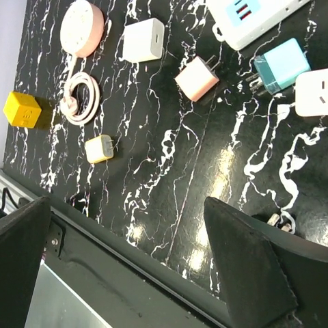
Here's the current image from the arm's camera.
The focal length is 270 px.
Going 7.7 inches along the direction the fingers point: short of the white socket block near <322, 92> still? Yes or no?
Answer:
no
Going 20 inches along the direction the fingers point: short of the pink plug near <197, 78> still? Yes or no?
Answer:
no
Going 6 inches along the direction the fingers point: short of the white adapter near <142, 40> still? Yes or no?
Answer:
yes
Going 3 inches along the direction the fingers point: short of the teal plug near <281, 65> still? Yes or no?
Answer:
yes
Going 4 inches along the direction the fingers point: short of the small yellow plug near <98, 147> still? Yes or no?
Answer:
yes
